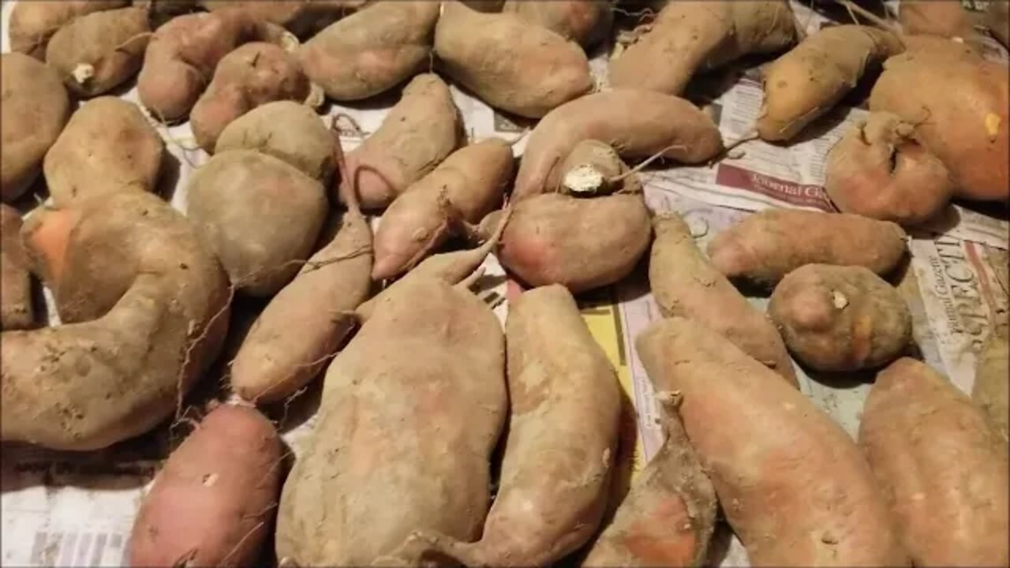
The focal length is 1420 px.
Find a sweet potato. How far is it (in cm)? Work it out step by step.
Location: (400, 431)
Edges: (327, 565), (473, 297)
Apparent span = √((473 - 327)² + (565 - 297)²) = 305 px
Real span ≈ 15.7 cm
Distance from the camera = focal length × real span / apparent span = 1420 × 15.7 / 305 = 73.1 cm
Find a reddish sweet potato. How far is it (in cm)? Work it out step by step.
Location: (771, 455)
Edges: (653, 323), (869, 564)
Apparent span = √((869 - 653)² + (564 - 323)²) = 324 px
Real span ≈ 16.8 cm
Distance from the camera = focal length × real span / apparent span = 1420 × 16.8 / 324 = 73.6 cm
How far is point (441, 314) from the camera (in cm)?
78.8
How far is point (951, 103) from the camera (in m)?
0.915
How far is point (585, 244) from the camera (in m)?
0.840
